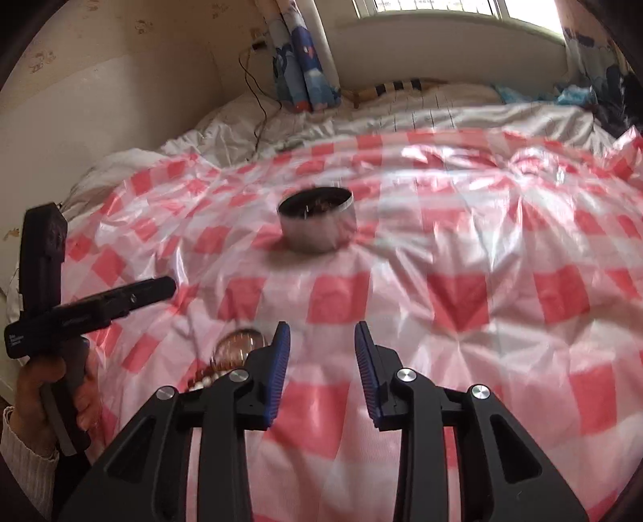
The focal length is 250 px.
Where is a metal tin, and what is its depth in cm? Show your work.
Location: (313, 229)
Edge pixels: (281, 225), (355, 214)
Size in the image = √((355 - 281)² + (225 - 214)²) = 75 px
Actual size ≈ 8.9 cm
Depth = focal length · actual size / size in the image = 250 · 8.9 / 75 = 29.7 cm
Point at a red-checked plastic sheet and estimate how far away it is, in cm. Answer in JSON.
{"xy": [494, 259], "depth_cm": 19.2}
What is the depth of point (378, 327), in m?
0.181
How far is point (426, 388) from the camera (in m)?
0.069
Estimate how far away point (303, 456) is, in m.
0.121
